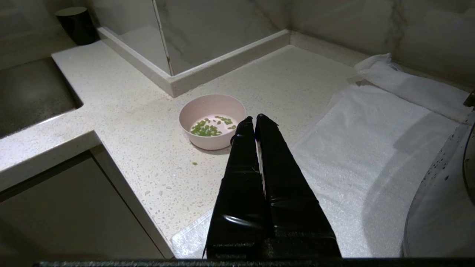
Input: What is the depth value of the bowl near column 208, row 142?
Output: 401 millimeters
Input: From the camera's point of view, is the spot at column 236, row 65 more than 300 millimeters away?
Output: yes
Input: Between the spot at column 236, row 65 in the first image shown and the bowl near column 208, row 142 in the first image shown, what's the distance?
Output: 312 millimeters
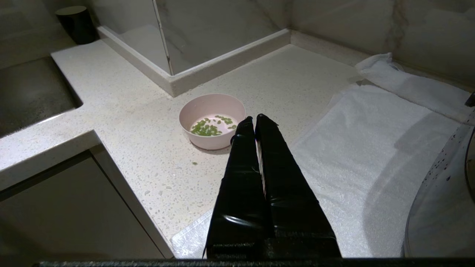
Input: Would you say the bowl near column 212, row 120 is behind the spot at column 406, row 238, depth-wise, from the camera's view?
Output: yes
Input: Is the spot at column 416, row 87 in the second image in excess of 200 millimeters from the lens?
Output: yes
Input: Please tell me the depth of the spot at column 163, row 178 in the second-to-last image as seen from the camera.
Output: 389 millimeters
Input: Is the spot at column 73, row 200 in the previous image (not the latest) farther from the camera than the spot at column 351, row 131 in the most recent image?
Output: yes
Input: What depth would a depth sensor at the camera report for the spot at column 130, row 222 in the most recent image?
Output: 723 millimeters
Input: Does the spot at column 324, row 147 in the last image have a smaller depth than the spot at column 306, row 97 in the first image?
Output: yes
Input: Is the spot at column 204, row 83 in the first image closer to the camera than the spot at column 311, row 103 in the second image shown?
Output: no
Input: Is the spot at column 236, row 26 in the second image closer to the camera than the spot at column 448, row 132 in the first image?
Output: no
